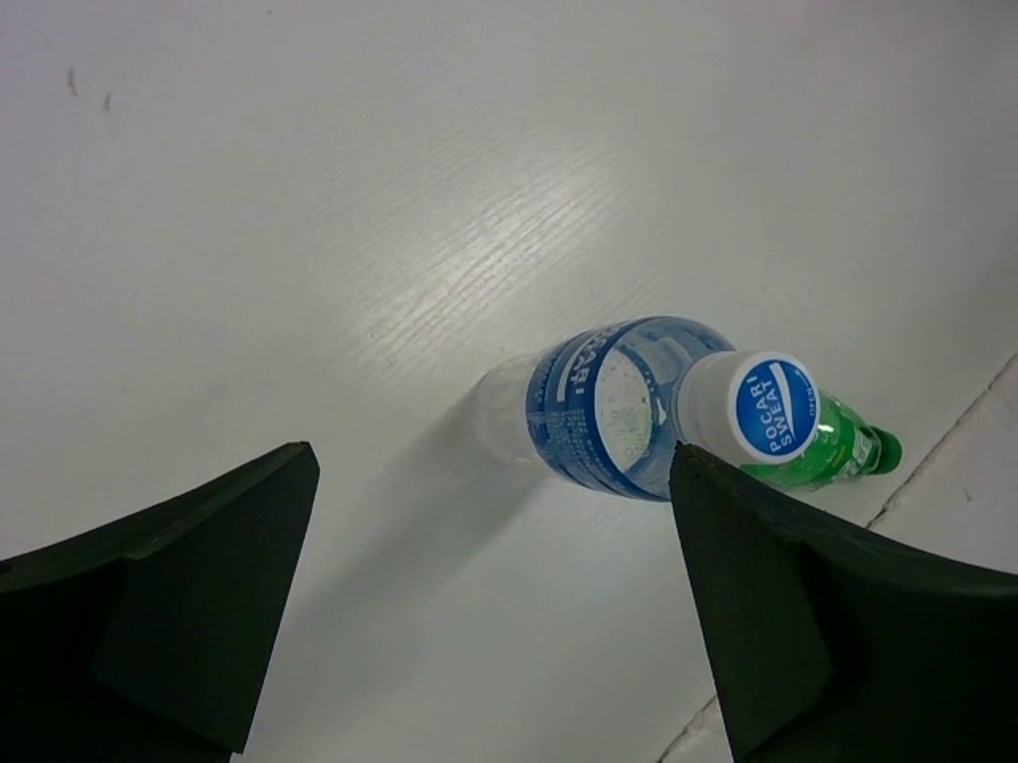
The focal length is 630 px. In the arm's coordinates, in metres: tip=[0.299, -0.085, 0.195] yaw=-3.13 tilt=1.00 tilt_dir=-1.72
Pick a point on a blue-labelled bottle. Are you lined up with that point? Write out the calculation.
Blue-labelled bottle: pixel (598, 406)
Where the gripper would land if lowered vertically: (411, 455)
Error right in the picture ~ 0.043 m
Error up in the picture ~ 0.016 m
Picture right, in the arm's axes = (cos(yaw), sin(yaw)) = (cos(-3.13), sin(-3.13)) = (-1.000, -0.012)
Picture up, in the arm's axes = (-sin(yaw), cos(yaw)) = (0.012, -1.000)
Move = error right * picture right + error up * picture up = 0.043 * (-1.000, -0.012) + 0.016 * (0.012, -1.000) = (-0.043, -0.017) m
Target = tip + move = (0.299, -0.085) + (-0.043, -0.017) = (0.256, -0.102) m
Distance to move = sqrt((-0.043)**2 + (-0.017)**2) = 0.046 m
Lined up (within 0.02 m)? 0.046 >= 0.02, so no
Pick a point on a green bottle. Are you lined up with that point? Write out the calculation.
Green bottle: pixel (850, 449)
Where the gripper would land if lowered vertically: (411, 455)
Error right in the picture ~ 0.240 m
Error up in the picture ~ 0.002 m
Picture right, in the arm's axes = (cos(yaw), sin(yaw)) = (cos(-3.13), sin(-3.13)) = (-1.000, -0.012)
Picture up, in the arm's axes = (-sin(yaw), cos(yaw)) = (0.012, -1.000)
Move = error right * picture right + error up * picture up = 0.240 * (-1.000, -0.012) + 0.002 * (0.012, -1.000) = (-0.240, -0.005) m
Target = tip + move = (0.299, -0.085) + (-0.240, -0.005) = (0.059, -0.090) m
Distance to move = sqrt((-0.240)**2 + (-0.005)**2) = 0.240 m
Lined up (within 0.02 m)? 0.240 >= 0.02, so no
